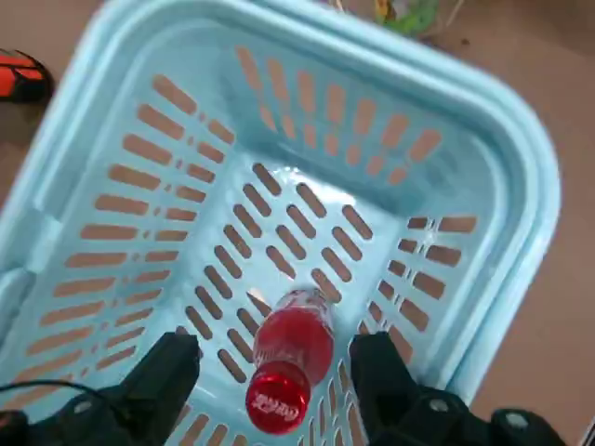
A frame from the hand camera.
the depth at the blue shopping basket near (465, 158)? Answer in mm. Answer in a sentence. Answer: The z-distance from the camera to the blue shopping basket near (465, 158) is 182 mm.
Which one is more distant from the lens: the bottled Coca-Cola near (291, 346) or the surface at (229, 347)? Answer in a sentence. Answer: Of the pair the bottled Coca-Cola near (291, 346) and the surface at (229, 347), the one farther out is the surface at (229, 347).
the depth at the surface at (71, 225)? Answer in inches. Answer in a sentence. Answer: The camera is separated from the surface at (71, 225) by 7.6 in.
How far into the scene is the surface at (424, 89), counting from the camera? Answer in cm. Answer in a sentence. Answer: In camera coordinates, the surface at (424, 89) has a depth of 15.8 cm.
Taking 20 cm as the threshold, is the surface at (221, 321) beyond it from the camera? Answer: yes
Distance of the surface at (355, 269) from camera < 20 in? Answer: yes
